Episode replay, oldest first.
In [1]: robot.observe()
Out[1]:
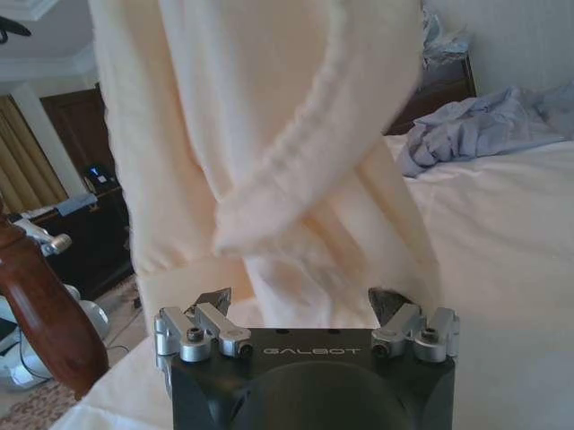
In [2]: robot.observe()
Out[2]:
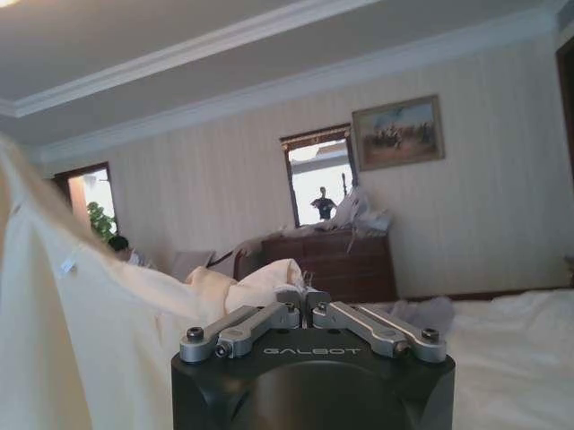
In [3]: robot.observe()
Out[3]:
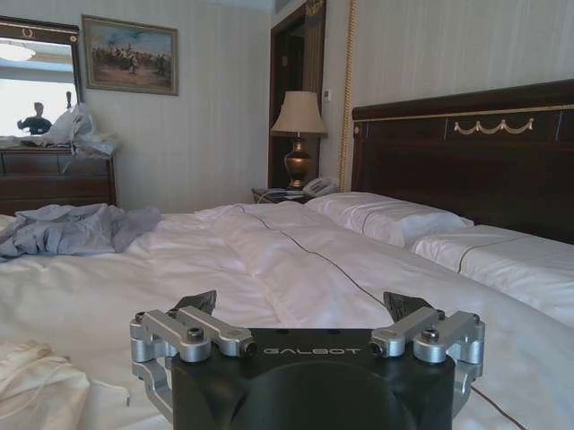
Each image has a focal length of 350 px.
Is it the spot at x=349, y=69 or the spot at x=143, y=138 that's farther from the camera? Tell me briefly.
The spot at x=143, y=138 is the more distant one.
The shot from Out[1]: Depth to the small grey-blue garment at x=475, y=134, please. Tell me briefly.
2.8 ft, roughly.
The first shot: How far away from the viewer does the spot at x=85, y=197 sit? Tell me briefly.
Roughly 9.8 ft.
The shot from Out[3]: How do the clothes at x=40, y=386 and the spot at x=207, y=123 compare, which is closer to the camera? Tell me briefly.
The closer one is the clothes at x=40, y=386.
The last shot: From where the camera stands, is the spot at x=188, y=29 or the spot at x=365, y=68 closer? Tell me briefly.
It's the spot at x=365, y=68.
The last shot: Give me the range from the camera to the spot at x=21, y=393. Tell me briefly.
Its depth is about 1.6 ft.
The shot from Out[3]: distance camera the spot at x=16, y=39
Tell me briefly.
That's 9.4 ft.
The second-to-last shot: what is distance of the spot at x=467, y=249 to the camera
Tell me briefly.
It's 10.8 ft away.
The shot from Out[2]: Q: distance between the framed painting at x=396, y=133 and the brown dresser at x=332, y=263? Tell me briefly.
Estimated: 4.6 ft.
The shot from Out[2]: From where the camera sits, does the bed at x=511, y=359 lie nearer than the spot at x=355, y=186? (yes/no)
yes
